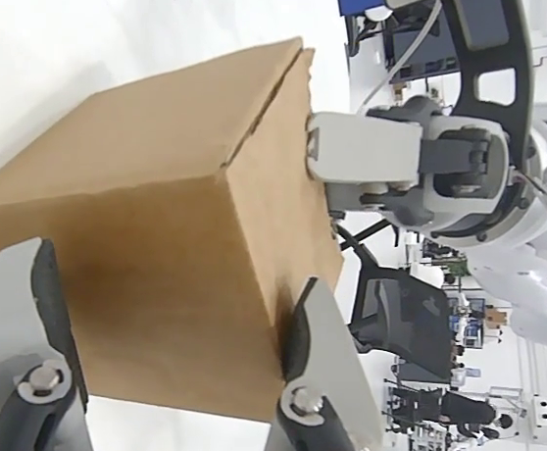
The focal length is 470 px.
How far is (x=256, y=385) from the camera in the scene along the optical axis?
0.126 meters

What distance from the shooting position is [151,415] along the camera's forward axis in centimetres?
19.4

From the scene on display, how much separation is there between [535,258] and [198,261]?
279 millimetres

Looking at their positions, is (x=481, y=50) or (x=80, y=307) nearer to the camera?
(x=80, y=307)

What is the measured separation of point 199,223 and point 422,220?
136 millimetres

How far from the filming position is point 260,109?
0.119m

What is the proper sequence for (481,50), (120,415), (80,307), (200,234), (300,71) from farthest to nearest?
1. (481,50)
2. (120,415)
3. (300,71)
4. (80,307)
5. (200,234)

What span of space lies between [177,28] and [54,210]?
6.45 inches

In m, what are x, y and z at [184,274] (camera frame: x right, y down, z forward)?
(-0.020, 0.011, 0.109)

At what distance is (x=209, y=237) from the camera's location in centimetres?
10.2

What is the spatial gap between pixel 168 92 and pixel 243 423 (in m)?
0.222

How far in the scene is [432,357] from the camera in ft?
5.375

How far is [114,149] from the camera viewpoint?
118mm

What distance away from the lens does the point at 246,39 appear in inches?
12.93

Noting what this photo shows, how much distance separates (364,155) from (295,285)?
0.054m

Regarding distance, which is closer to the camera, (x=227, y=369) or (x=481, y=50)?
(x=227, y=369)

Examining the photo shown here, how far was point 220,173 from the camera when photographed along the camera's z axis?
0.094 m

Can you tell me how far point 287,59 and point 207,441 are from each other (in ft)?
0.643

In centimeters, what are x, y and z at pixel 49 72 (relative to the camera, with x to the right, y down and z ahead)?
(-7.4, -5.2, 15.2)

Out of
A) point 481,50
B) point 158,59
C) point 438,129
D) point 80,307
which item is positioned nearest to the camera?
point 80,307

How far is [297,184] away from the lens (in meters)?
0.138

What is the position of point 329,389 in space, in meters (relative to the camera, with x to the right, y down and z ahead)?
(0.012, 0.034, 0.099)

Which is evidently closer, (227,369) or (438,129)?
(227,369)
